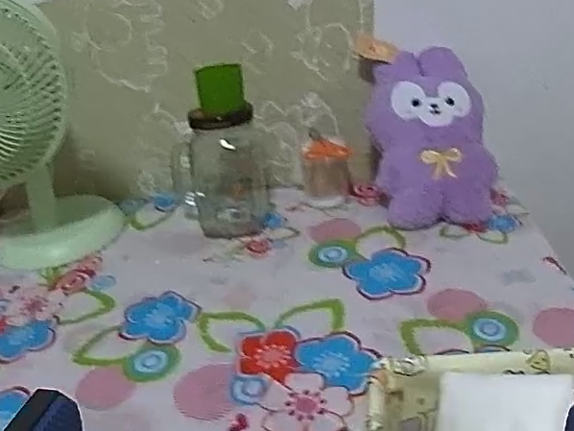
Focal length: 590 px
With the wrist camera held in place, toward which side should the purple plush toy at (432, 142) be moved to centre it horizontally in the image?
=> left
From this view, does the purple plush toy at (432, 142) appear wider than 6.6 centimeters? Return a boolean.
=> true
